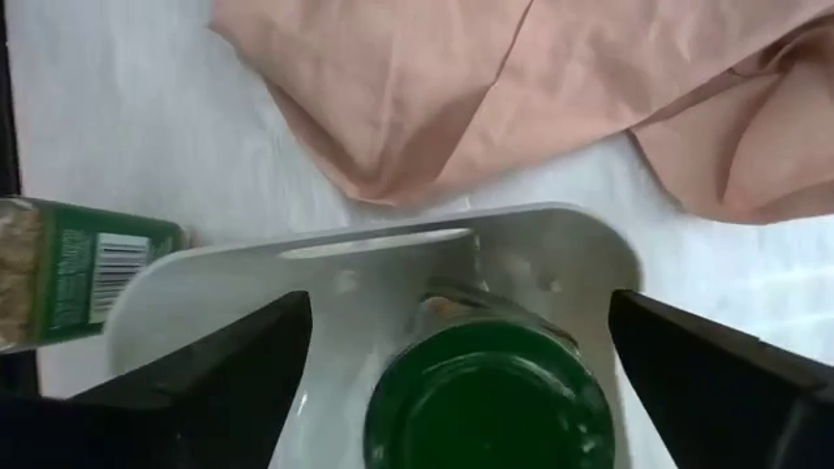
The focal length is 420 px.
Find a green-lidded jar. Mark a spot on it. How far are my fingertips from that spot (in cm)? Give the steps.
Where the fingertips would meet: at (466, 307), depth ≈ 10.9 cm
Green-lidded jar: at (76, 249), depth ≈ 12.4 cm
Ahead = object depth − fingertip depth = 12.4 − 10.9 = 1.5 cm
Right of the fingertips ≈ -11.4 cm
Down from the fingertips ≈ -1.4 cm
Total distance = √(ahead² + right² + down²) = √(1.5² + (-11.4)² + (-1.4)²) = 11.6 cm
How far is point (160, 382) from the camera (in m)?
0.061
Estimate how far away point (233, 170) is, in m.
0.193
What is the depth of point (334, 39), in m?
0.161
